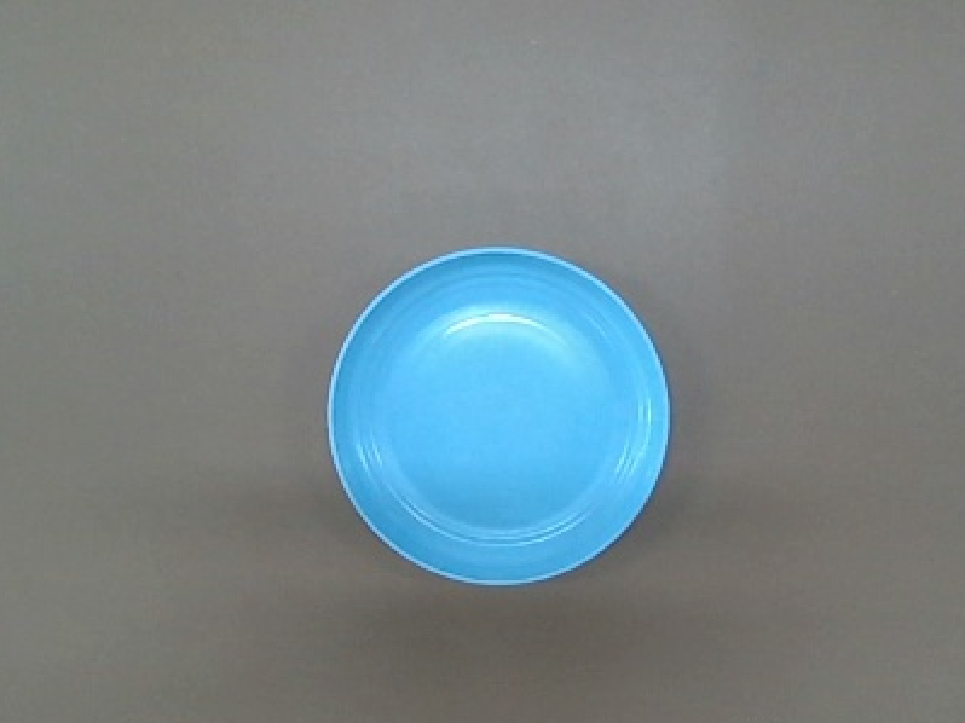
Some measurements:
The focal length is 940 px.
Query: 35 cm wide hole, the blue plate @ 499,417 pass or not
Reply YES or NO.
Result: YES.
